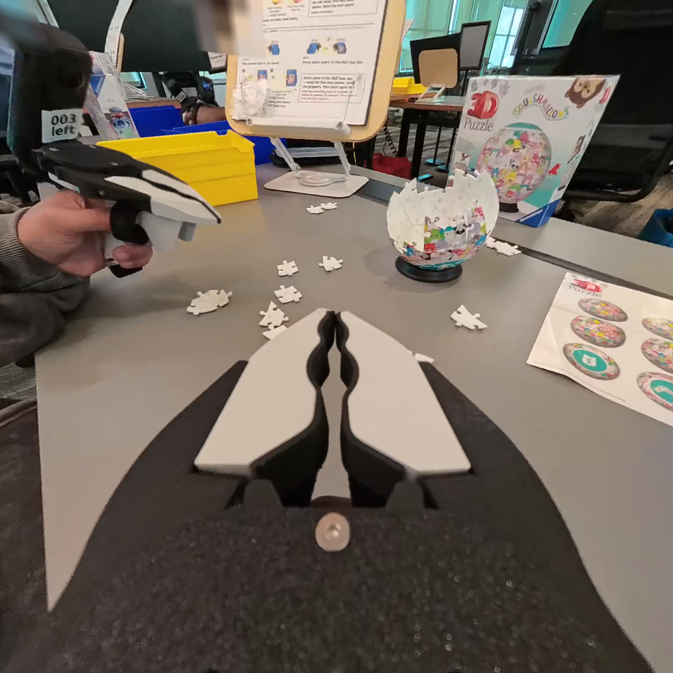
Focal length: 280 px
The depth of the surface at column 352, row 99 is fifty-one centimetres.
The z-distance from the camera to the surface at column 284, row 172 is seventy-nine centimetres.
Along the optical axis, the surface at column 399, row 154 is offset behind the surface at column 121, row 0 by one hundred eighteen centimetres.
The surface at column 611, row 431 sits twenty-two centimetres from the camera.
